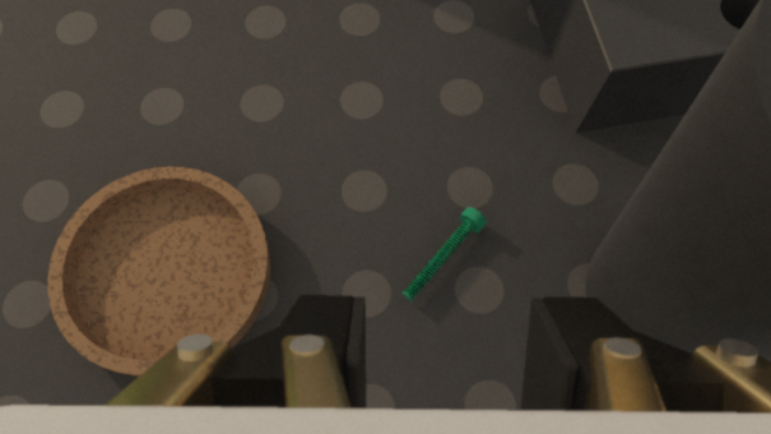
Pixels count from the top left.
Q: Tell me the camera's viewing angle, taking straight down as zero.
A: 23 deg
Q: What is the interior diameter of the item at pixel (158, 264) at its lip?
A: 5.4 centimeters
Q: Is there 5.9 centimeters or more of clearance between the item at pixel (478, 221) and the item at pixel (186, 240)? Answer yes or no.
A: No
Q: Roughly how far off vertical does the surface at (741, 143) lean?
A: 5 deg
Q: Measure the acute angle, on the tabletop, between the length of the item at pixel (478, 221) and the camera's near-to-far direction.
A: 39 deg
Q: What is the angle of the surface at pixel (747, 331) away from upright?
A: 5 deg
